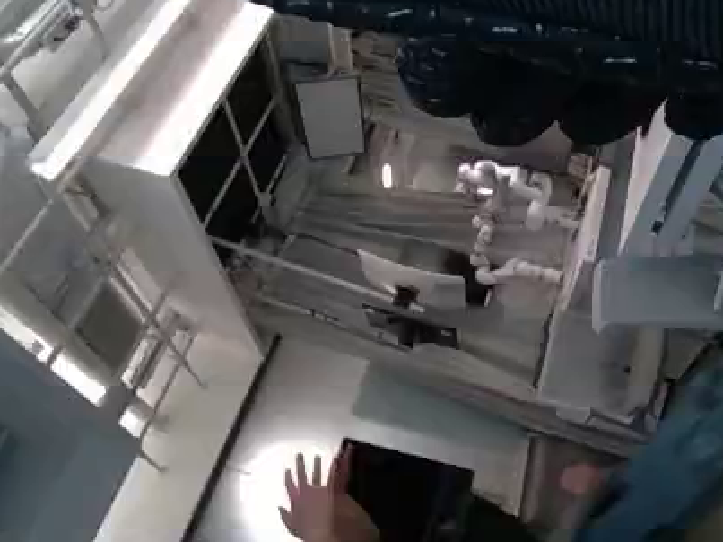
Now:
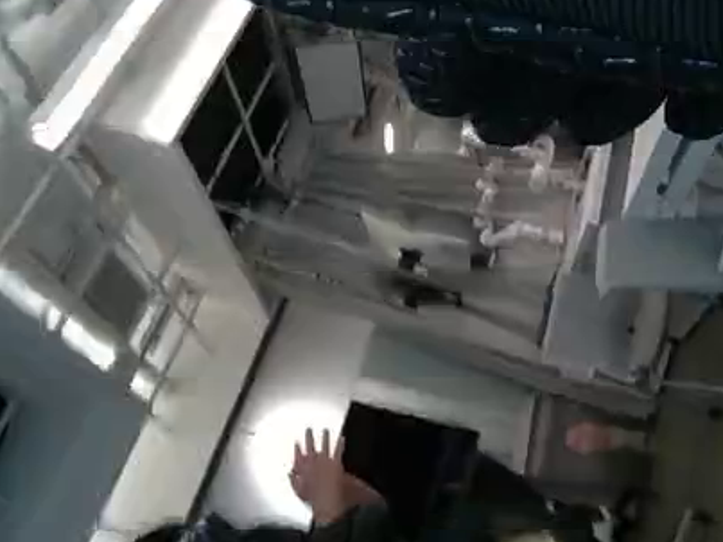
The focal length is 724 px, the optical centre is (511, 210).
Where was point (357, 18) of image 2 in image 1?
on the gripper
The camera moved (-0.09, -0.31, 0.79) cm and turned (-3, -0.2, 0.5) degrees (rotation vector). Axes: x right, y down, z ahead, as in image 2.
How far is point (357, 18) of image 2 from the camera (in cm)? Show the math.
Same point in image 1: it moves with the camera, so can't triangulate
Depth ≈ 8.5 cm
